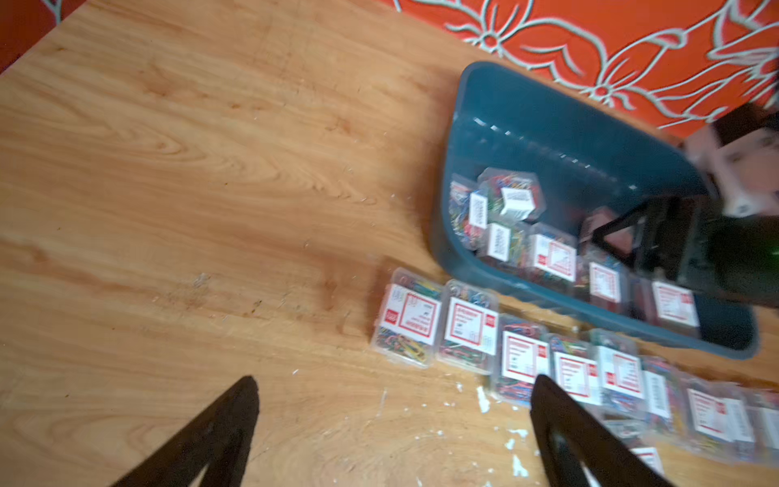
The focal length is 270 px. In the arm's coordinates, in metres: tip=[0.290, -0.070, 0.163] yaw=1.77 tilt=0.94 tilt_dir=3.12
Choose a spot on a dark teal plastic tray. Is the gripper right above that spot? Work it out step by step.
Dark teal plastic tray: pixel (520, 127)
Spot straight below the gripper: (343, 380)
Gap right in the image ≈ 0.211 m
Gap up in the image ≈ 0.284 m
Image right, in the arm's axes = (cos(yaw), sin(yaw)) = (cos(1.77), sin(1.77)) = (-0.198, 0.980)
Image up, in the arm's axes = (-sin(yaw), cos(yaw)) = (-0.980, -0.198)
Move = gap right × image right + gap up × image up = 0.211 × (-0.198, 0.980) + 0.284 × (-0.980, -0.198) = (-0.320, 0.151) m
Goal = tip + move = (0.290, -0.070) + (-0.320, 0.151) = (-0.030, 0.081) m
Length of the move = √((-0.320)² + 0.151²) = 0.354 m
Lined up (within 0.02 m)? 0.354 ≥ 0.02, so no
